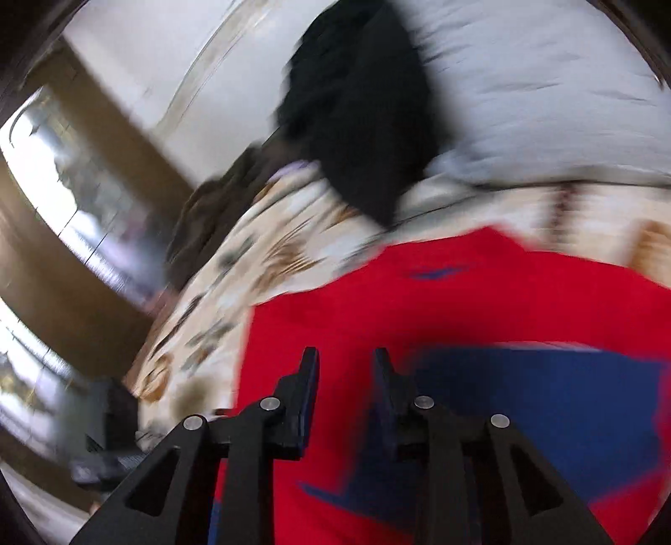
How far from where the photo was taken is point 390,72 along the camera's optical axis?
0.203 metres

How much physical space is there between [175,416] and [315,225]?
35.1cm

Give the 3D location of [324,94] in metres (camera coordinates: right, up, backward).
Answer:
(-0.021, 0.259, -0.279)

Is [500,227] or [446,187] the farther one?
[446,187]

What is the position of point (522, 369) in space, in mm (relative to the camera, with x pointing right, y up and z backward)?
(107, -50, -118)

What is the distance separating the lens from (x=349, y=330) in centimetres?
20.9

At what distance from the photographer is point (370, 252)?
28.3cm

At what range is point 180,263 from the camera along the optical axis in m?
0.590

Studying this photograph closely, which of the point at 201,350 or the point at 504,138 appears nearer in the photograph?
the point at 504,138

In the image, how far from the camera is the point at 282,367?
0.217 metres

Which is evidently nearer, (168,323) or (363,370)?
(363,370)

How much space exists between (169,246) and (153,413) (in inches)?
19.10

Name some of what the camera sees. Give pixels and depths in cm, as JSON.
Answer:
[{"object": "black garment", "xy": [360, 114], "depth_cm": 23.2}, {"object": "red sweater", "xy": [440, 302], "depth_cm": 18.1}]

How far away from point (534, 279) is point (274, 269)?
320mm

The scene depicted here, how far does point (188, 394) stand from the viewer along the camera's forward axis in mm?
282

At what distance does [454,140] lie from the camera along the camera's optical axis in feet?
0.846

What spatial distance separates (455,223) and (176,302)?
64.9 cm

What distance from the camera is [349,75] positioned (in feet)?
0.799
